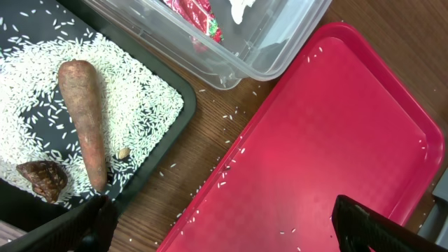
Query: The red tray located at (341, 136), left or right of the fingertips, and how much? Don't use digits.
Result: Right by sixteen centimetres.
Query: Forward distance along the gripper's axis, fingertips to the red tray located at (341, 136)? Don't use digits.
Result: Twenty-one centimetres.
